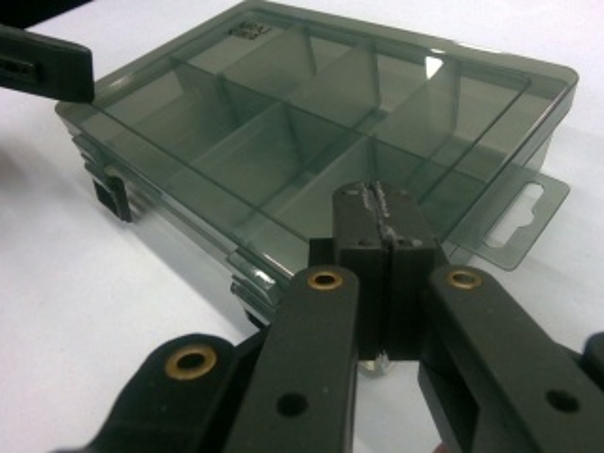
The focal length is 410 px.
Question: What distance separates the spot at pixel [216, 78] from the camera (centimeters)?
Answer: The spot at pixel [216, 78] sits about 20.6 cm away.

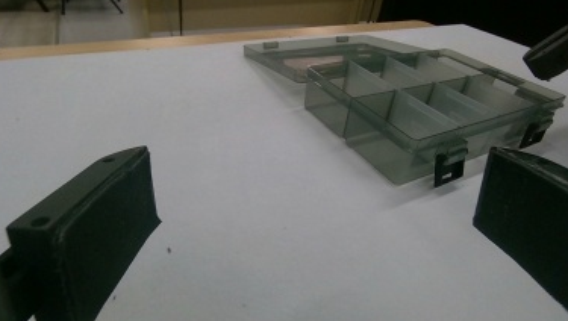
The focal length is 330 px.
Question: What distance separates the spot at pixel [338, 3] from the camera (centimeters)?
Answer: The spot at pixel [338, 3] sits about 178.3 cm away.

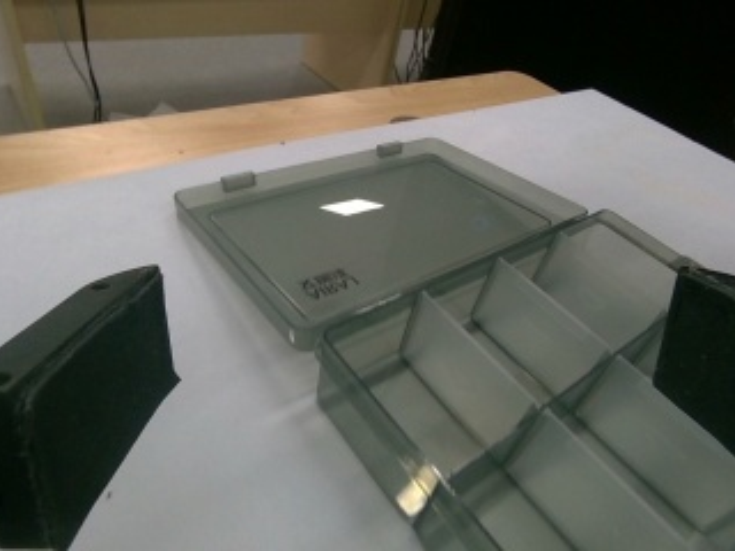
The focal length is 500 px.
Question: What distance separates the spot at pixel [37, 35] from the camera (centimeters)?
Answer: The spot at pixel [37, 35] sits about 118.1 cm away.

